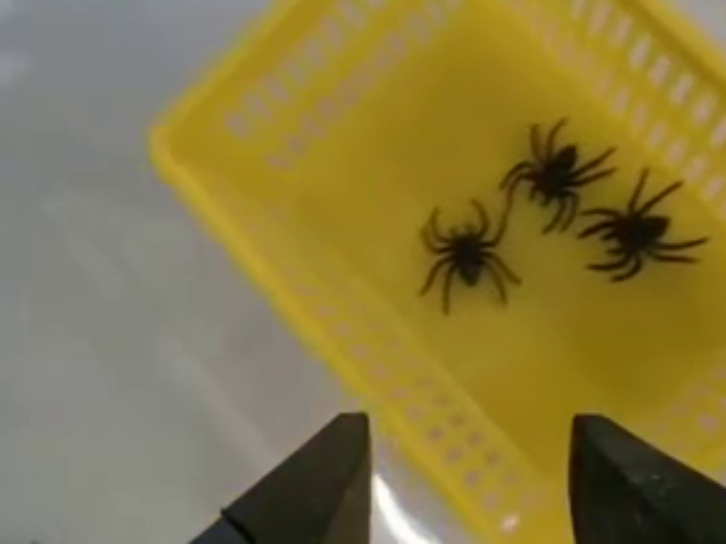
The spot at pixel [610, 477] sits 8.6 centimetres from the camera.
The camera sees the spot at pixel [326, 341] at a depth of 18.8 centimetres.
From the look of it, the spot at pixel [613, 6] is 19.1 centimetres from the camera.
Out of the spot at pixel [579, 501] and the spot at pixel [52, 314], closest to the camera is the spot at pixel [579, 501].
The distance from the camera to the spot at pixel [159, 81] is 27.3 centimetres.
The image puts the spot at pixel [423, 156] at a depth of 24.1 centimetres.
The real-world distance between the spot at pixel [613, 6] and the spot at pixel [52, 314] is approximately 19.8 centimetres.
